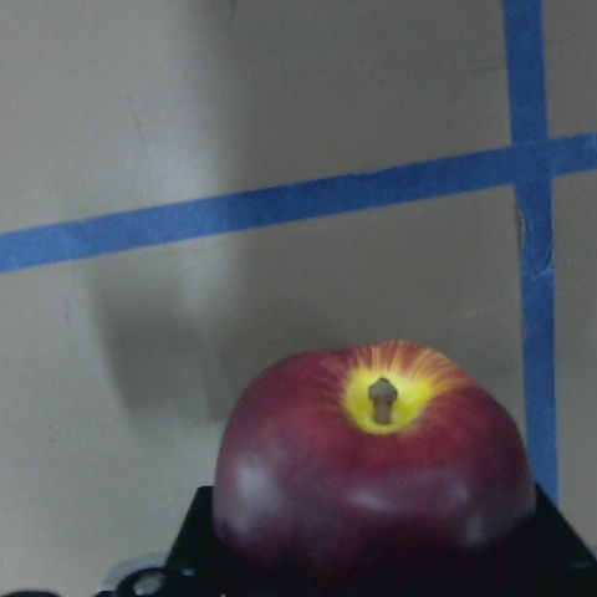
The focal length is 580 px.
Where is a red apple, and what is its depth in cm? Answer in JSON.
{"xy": [368, 454], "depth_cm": 12.8}
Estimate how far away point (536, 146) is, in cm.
15.7
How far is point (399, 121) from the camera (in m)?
0.15
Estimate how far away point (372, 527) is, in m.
0.12
